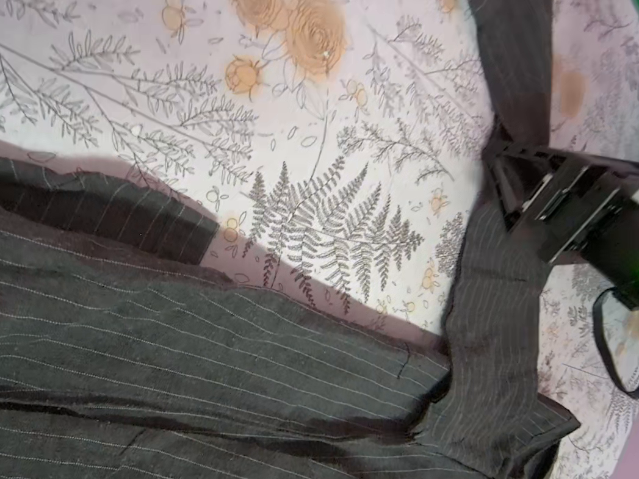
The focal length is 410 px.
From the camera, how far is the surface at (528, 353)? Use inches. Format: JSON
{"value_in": 16.6}
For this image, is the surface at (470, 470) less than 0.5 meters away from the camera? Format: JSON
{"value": true}
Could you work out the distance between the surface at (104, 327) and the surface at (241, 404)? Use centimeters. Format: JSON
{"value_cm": 10.2}
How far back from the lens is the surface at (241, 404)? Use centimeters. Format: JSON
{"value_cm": 25.3}
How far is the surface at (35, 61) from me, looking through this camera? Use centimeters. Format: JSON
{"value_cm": 17.8}
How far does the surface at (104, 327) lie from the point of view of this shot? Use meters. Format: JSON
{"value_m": 0.191}
